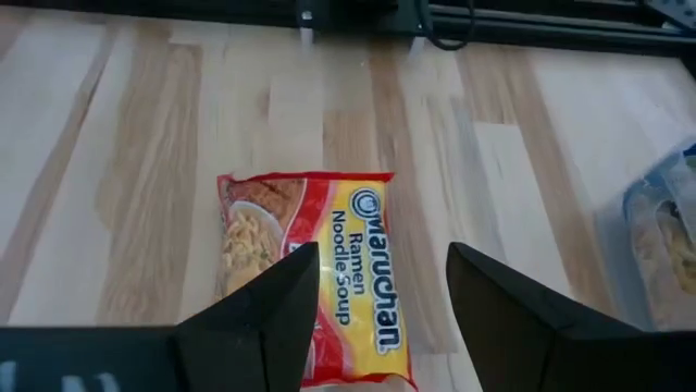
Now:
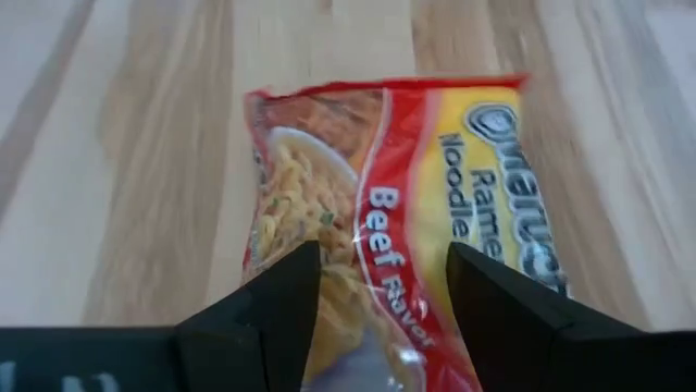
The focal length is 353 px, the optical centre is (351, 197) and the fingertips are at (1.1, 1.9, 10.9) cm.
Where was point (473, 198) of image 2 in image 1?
[350, 249]
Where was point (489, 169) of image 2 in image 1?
[360, 233]
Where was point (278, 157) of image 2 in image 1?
[237, 219]
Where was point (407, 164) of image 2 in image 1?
[312, 228]
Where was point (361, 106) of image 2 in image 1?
[289, 189]
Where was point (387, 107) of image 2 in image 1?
[305, 190]
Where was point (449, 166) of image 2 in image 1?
[335, 232]
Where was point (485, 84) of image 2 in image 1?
[364, 178]
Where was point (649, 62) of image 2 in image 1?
[471, 159]
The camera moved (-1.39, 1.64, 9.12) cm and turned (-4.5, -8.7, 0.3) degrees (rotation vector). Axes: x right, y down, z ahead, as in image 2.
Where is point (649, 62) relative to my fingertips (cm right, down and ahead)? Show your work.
In image 1: (471, 159)
Lens distortion: small
Without the rotation = (471, 159) rotated by (4.5, 8.7, -0.3) degrees = (536, 126)
Parallax in x = 536 - 649 = -113 px
Pixels from centre = 536 - 351 = 185 px
Depth = (focal length · move right - pixels from centre · move ahead) / parallax = (353 · (-1.39) - 185 · 9.12) / (-113) = (-490.67 - 1687.2) / (-113) = -2177.87 / (-113) = 19.3 cm
Right of the camera ≈ 16.6 cm
Down from the camera ≈ -7.5 cm
From the fingertips = (right, down, depth) - fingertips = (16.6, -7.5, 19.3) - (1.1, 1.9, 10.9) = (15.5, -9.4, 8.4) cm
Is that point where the fingertips would close? no
